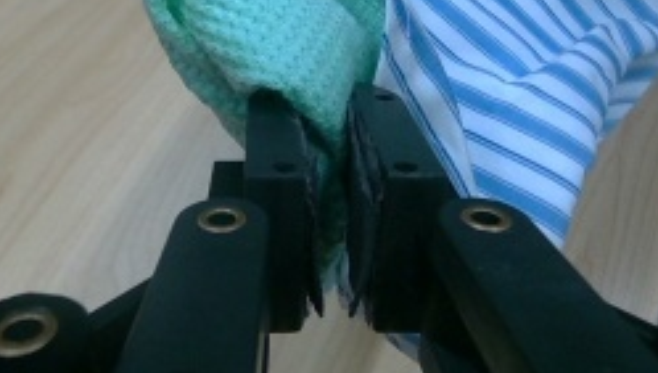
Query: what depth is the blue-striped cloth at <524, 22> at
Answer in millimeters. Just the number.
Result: 138
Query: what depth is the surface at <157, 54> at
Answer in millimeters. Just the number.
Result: 287
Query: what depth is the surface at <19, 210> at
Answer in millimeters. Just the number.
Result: 243
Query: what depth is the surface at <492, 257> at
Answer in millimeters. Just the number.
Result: 70
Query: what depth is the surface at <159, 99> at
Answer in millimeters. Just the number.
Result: 273
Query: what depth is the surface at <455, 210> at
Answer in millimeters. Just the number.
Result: 79
